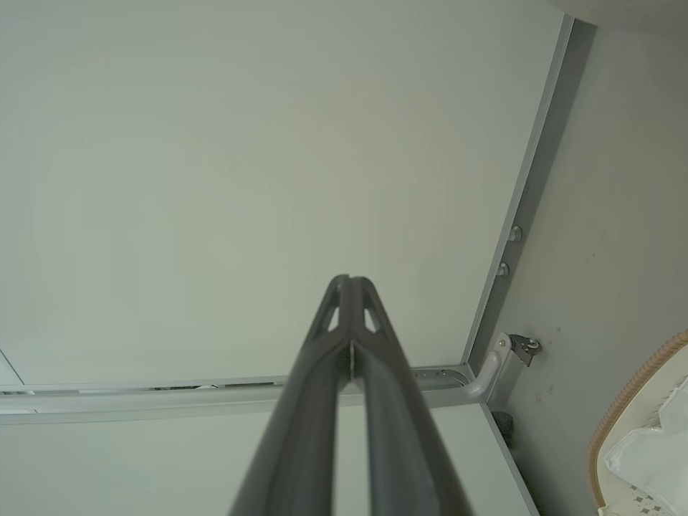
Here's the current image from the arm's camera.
pixel <454, 215> z distance from camera: 28.8 in
pixel <421, 299> vs pixel <597, 190> depth delta: 9.8 in
pixel <350, 251> → pixel <567, 356> length: 18.6 in
further back: pixel <139, 203> or pixel <350, 251>: pixel <350, 251>
range to pixel <567, 356>: 26.6 in
